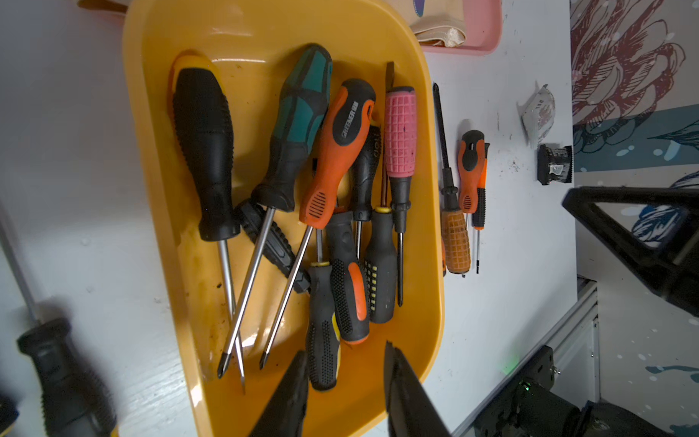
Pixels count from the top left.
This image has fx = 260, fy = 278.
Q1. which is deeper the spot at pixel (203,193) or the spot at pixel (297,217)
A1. the spot at pixel (297,217)

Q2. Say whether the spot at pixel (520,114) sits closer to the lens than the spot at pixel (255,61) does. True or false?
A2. false

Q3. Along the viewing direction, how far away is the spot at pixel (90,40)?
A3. about 132 millimeters

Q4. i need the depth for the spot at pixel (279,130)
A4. about 159 millimeters

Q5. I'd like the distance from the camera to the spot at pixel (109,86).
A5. about 137 millimeters

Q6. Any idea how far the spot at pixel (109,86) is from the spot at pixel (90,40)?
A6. about 22 millimeters

